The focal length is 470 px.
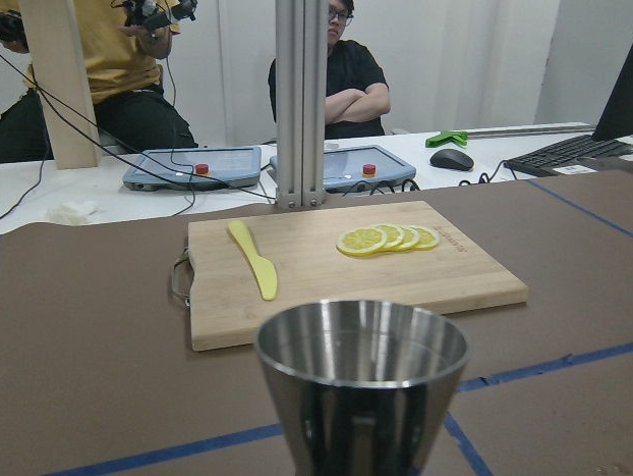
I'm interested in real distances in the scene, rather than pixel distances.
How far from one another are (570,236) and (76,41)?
3.592 feet

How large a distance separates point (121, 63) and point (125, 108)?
154 millimetres

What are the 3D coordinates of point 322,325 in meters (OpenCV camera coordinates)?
(0.002, 0.025, 0.134)

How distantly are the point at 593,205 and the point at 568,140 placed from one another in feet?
2.416

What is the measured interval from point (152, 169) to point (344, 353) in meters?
1.018

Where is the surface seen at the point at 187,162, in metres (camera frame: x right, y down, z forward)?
(-0.301, -0.176, 1.104)

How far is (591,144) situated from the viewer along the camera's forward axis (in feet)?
4.275

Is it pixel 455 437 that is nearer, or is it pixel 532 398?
pixel 455 437

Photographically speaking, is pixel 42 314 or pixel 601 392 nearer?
pixel 601 392

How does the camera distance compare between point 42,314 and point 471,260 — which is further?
point 471,260

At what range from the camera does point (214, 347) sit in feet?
1.337

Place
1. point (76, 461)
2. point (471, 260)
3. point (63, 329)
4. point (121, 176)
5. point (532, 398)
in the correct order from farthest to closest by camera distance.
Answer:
point (121, 176) > point (471, 260) > point (63, 329) > point (532, 398) > point (76, 461)

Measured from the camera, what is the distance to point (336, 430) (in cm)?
9.6

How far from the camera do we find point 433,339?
124 millimetres

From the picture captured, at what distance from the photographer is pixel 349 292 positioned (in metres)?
0.464

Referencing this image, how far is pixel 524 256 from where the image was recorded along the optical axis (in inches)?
22.48

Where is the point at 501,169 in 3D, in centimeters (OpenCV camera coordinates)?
(45.8, -16.9, 117.7)

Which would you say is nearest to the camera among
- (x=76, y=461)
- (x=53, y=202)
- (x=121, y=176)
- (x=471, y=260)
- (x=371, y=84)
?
(x=76, y=461)

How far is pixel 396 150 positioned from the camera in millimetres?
1322

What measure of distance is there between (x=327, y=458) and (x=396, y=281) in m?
0.390

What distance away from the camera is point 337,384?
9.2 centimetres

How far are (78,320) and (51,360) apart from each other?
2.18 inches

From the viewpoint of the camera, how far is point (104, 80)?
1.465 m
